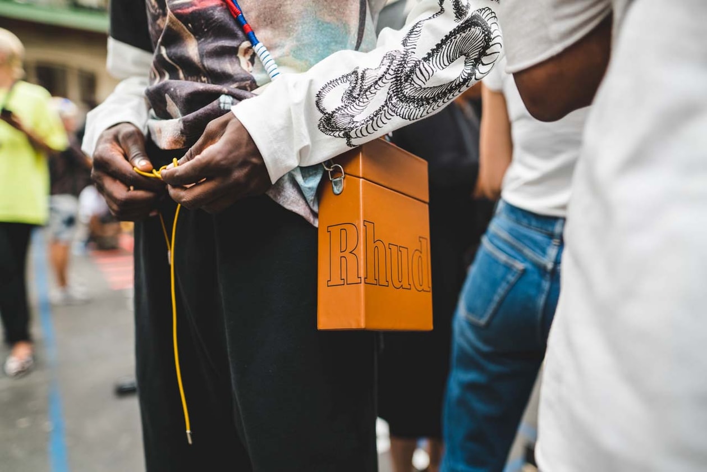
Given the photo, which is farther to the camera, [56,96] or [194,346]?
[56,96]

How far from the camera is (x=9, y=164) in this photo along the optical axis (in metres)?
2.81

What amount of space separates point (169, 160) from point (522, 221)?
75cm

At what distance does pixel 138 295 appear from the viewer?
958 mm

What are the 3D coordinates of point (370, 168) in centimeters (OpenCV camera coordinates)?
(3, -10, 70)

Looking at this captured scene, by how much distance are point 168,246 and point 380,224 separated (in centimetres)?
44

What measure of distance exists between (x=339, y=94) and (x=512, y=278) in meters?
0.60

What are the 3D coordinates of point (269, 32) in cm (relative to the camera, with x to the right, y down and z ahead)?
(-13, -32, 73)

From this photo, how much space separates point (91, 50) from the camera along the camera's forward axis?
480 inches

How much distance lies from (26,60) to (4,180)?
11072 mm

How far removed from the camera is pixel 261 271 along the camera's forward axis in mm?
722

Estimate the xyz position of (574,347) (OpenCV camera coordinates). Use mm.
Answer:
(203, 103, 433)

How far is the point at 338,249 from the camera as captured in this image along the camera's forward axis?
2.22ft

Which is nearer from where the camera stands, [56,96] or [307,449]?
[307,449]

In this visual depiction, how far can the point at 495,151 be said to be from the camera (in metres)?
1.37

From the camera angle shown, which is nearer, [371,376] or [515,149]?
[371,376]

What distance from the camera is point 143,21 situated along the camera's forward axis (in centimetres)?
100

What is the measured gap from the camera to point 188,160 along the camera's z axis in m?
0.69

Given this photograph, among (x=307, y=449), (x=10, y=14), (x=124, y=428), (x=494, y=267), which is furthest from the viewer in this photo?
(x=10, y=14)

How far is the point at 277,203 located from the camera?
72cm

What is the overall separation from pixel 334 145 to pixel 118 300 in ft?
14.7

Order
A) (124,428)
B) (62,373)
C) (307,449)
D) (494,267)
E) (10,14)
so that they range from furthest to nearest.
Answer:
(10,14) → (62,373) → (124,428) → (494,267) → (307,449)

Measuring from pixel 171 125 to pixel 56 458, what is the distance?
2.01 meters
